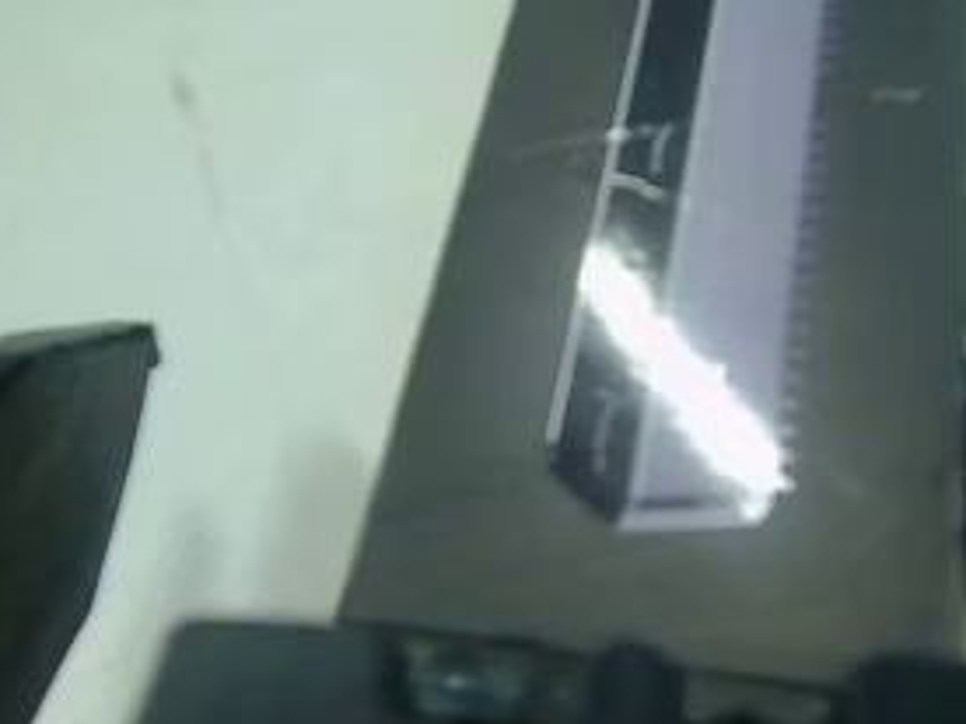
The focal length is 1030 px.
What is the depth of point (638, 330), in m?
0.102
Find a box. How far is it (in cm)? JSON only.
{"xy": [680, 438], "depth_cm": 9.6}
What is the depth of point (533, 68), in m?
0.123
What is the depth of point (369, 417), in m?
0.134
